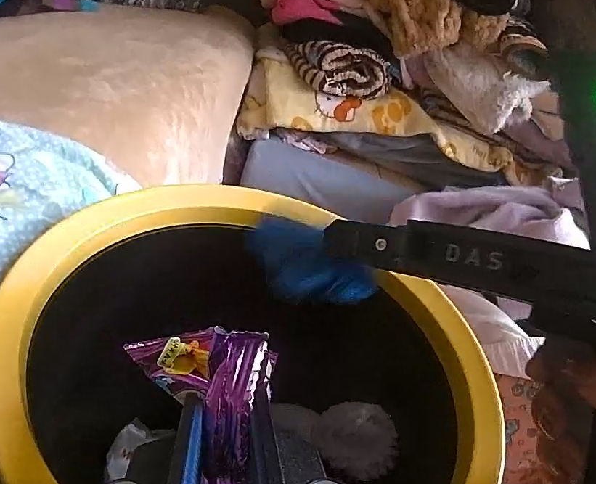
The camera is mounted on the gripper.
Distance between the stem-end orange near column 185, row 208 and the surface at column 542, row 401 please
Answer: stem-end orange not found
